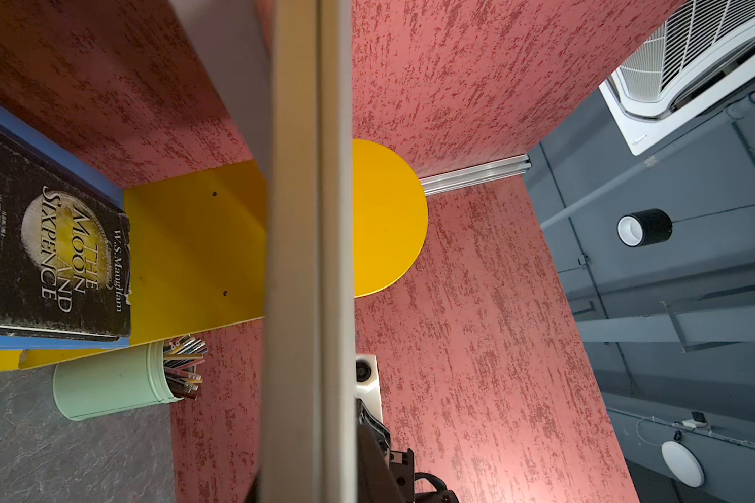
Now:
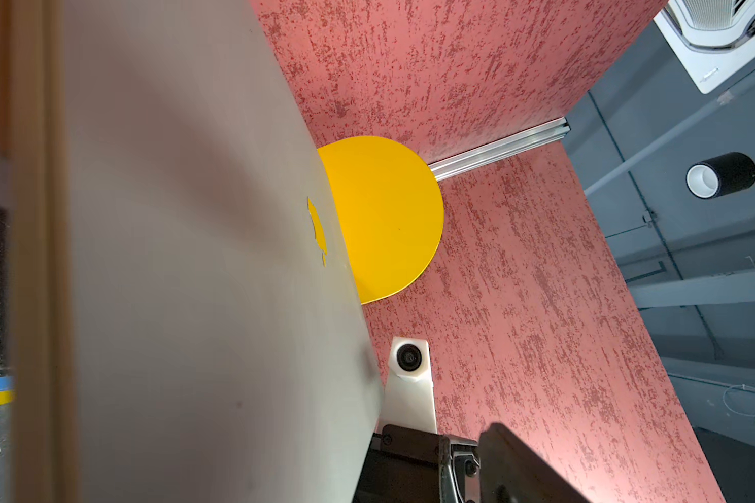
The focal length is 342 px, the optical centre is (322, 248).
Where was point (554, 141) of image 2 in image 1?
[516, 175]
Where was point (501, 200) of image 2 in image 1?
[467, 223]
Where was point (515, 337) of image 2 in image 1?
[473, 353]
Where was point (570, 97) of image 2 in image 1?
[534, 136]
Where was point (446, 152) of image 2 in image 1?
[422, 172]
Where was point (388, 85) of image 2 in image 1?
[382, 96]
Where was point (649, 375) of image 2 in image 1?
[586, 395]
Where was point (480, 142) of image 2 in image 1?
[452, 167]
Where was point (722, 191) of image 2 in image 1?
[645, 242]
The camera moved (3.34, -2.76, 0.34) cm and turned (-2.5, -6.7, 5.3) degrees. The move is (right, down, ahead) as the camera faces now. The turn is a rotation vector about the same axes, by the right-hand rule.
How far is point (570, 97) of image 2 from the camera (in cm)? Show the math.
In image 1: (534, 136)
Lens distortion: small, but non-square pixels can throw off triangulation
Depth ≈ 67.1 cm
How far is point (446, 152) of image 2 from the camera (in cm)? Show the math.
In image 1: (422, 172)
Lens distortion: small
Without the rotation = (422, 172) rotated by (2.5, 6.7, -5.3) degrees = (460, 141)
Shift in x = 460 - 446 = 14 px
Pixels from centre = 460 - 322 = 138 px
Depth = (focal length * move right - pixels from centre * move ahead) / shift = (342 * 3.34 - 138 * 0.34) / 14 = (1142.28 - 46.92) / 14 = 1095.36 / 14 = 78.2 cm
